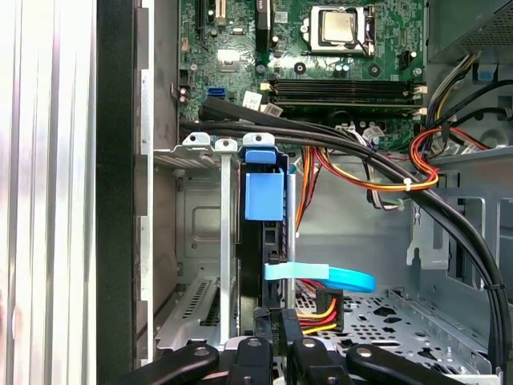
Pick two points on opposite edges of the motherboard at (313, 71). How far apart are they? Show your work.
True span ≈ 24.6 cm
Endpoints: (179, 68), (422, 75)
Span in the image = √((422 - 179)² + (75 - 68)²) = 243 px
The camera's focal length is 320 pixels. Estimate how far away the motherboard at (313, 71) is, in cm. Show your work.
Depth = focal length × true span / span in the image = 320 × 24.6 / 243 = 32.4 cm
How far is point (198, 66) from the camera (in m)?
0.32
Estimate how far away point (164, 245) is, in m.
0.28
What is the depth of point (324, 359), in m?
0.10
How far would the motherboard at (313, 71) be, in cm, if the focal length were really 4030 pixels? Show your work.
Depth = focal length × true span / span in the image = 4030 × 24.6 / 243 = 408.0 cm
